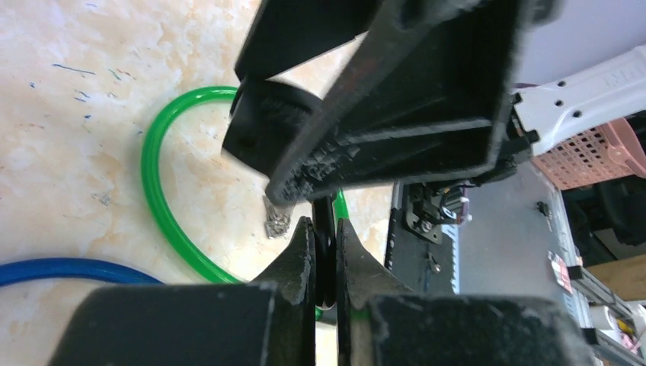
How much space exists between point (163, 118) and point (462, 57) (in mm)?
238

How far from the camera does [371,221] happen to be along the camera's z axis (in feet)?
1.251

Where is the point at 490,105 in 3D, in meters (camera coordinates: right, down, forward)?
(0.048, -0.023, 0.097)

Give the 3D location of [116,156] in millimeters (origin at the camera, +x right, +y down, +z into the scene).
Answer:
(-154, -19, 238)

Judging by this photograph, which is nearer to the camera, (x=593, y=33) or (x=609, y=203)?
(x=593, y=33)

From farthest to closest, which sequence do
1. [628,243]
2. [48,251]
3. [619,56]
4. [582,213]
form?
1. [582,213]
2. [628,243]
3. [619,56]
4. [48,251]

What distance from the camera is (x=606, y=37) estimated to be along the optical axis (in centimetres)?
54.1

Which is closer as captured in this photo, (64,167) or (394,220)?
(64,167)

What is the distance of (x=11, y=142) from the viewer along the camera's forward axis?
8.02 inches

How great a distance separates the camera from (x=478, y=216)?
0.535 meters

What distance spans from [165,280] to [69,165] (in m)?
0.100

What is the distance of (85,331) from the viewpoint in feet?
0.111

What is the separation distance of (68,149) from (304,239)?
0.203 metres

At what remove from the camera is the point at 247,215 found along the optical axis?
0.287 meters

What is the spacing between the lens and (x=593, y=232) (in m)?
3.469

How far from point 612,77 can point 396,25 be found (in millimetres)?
353

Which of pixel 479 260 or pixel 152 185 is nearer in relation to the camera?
pixel 152 185

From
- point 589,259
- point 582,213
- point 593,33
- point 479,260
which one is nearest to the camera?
point 479,260

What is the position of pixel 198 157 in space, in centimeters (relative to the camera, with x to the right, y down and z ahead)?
(-11.0, -2.2, 27.8)

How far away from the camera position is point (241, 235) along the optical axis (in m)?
0.277

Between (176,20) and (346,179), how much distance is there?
11.43 inches

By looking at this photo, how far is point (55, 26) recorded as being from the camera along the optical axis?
0.797ft

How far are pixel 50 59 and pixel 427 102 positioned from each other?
10.71 inches
